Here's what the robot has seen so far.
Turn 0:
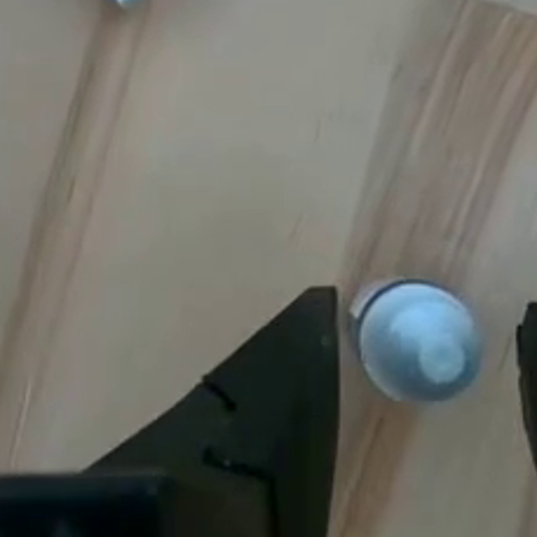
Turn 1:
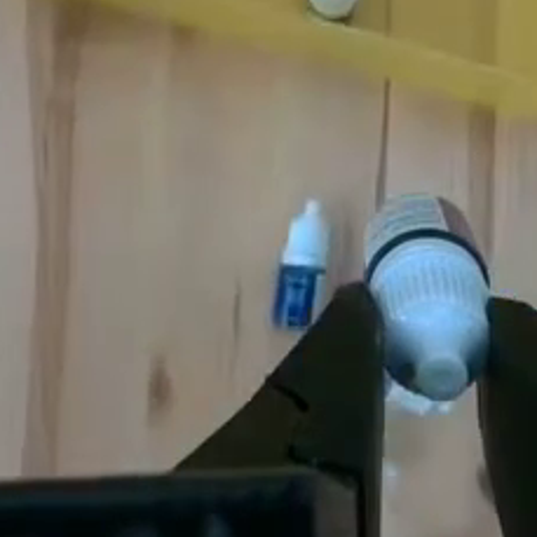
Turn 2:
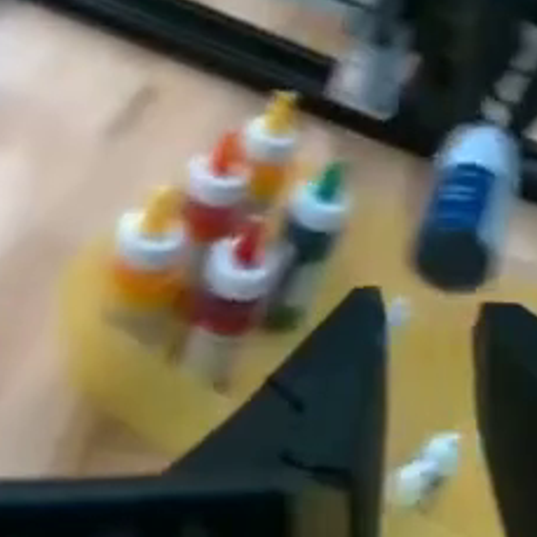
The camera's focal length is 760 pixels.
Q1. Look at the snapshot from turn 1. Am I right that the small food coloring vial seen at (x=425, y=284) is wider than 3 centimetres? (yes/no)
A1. No

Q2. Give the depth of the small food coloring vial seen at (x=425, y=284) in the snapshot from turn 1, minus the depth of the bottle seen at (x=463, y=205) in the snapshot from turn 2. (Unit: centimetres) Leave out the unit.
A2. -5.6

